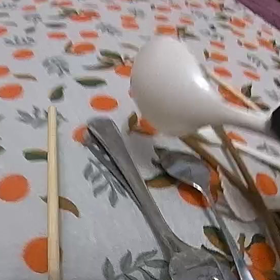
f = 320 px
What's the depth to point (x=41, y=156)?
7.8 inches.
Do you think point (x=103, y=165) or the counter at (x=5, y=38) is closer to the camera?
Point (x=103, y=165).
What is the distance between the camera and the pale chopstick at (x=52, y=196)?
6.7 inches.
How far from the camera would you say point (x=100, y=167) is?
7.9 inches.
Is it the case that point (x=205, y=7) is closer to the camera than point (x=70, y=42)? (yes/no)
No.
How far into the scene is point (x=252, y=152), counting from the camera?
9.4 inches.
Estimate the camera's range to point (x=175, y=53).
6.1 inches.
